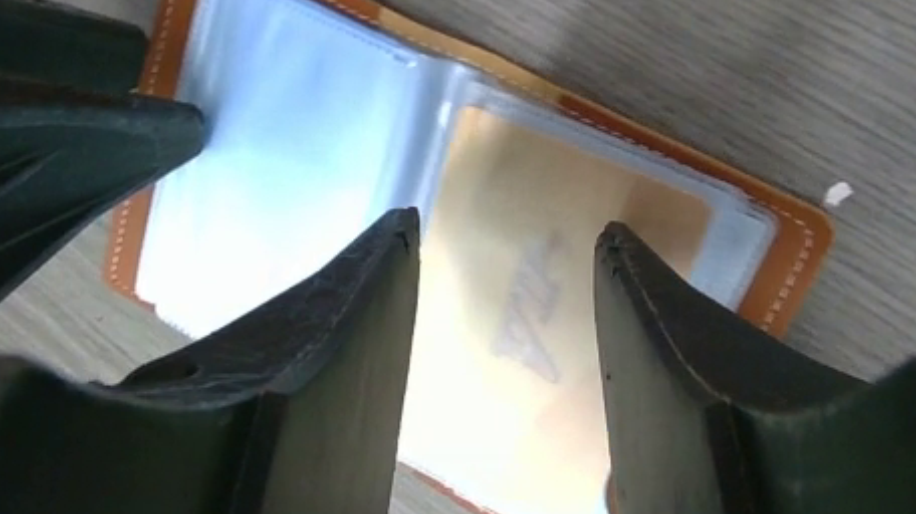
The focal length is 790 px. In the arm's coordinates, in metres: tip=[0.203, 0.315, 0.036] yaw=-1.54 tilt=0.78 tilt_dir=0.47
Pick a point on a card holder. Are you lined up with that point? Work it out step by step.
Card holder: at (346, 111)
Where the gripper would land if it went straight down: (533, 215)
Gap right in the picture ≈ -0.042 m
Gap up in the picture ≈ 0.020 m
Picture right, in the arm's axes = (cos(yaw), sin(yaw)) = (cos(-1.54), sin(-1.54)) = (0.031, -1.000)
Picture up, in the arm's axes = (-sin(yaw), cos(yaw)) = (1.000, 0.031)
Move = gap right · picture right + gap up · picture up = -0.042 · (0.031, -1.000) + 0.020 · (1.000, 0.031) = (0.019, 0.043) m
New position = tip + move = (0.203, 0.315) + (0.019, 0.043) = (0.222, 0.358) m
Length of the move = √(0.019² + 0.043²) = 0.047 m
Lined up (within 0.02 m)? 0.047 ≥ 0.02, so no
